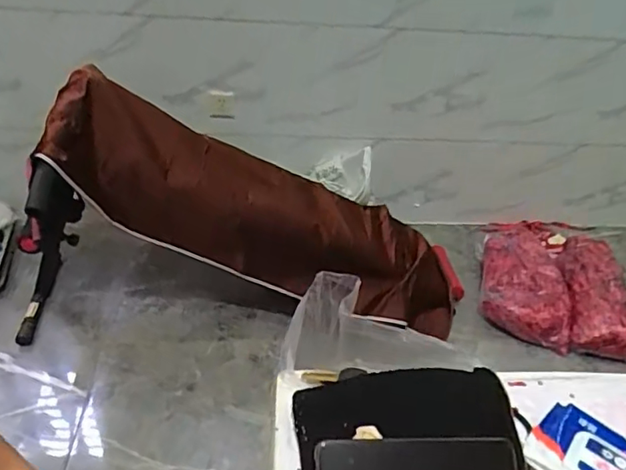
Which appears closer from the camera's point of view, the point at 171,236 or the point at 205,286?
the point at 171,236

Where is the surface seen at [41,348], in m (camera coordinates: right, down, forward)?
(-0.782, 0.325, 1.543)

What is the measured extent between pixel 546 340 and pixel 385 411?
1.258m

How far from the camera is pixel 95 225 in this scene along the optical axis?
190.9 centimetres

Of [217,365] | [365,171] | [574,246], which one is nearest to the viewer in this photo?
[217,365]

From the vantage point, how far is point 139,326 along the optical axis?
1.630 m

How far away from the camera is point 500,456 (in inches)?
17.26

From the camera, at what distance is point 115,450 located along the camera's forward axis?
133.2 centimetres

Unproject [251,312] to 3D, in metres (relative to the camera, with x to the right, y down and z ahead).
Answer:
(-0.194, 0.244, 1.687)

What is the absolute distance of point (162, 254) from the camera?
188.2 cm

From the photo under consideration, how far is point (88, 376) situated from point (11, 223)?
67.4 centimetres

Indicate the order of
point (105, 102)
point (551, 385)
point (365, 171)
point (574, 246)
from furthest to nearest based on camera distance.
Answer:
1. point (365, 171)
2. point (574, 246)
3. point (105, 102)
4. point (551, 385)

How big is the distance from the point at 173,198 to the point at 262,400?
1.960ft

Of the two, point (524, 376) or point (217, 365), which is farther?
point (217, 365)

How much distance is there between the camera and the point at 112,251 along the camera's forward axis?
1854 millimetres

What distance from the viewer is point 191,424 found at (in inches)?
55.04

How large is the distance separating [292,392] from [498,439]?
7.43 inches

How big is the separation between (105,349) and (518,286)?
125.7 cm

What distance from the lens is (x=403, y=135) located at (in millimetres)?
1843

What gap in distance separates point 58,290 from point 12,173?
45.9 centimetres

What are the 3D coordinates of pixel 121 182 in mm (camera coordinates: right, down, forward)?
(-495, -135, 1386)

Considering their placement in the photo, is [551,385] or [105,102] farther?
[105,102]

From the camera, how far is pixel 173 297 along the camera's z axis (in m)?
1.704
